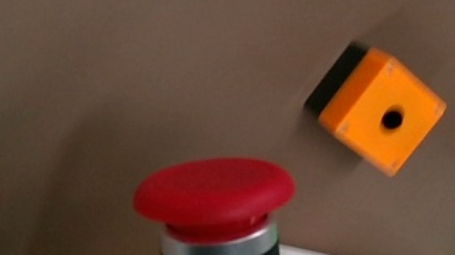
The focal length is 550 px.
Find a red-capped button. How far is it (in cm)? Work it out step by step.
Location: (218, 199)
Edges: (135, 205), (291, 195)
Apparent size = √((291 − 135)² + (205 − 195)²) = 156 px
True size ≈ 3.7 cm
Distance = focal length × true size / apparent size = 550 × 3.7 / 156 = 13.0 cm
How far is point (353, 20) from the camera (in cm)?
46.4
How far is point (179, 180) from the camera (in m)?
0.134
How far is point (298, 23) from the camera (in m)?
0.448
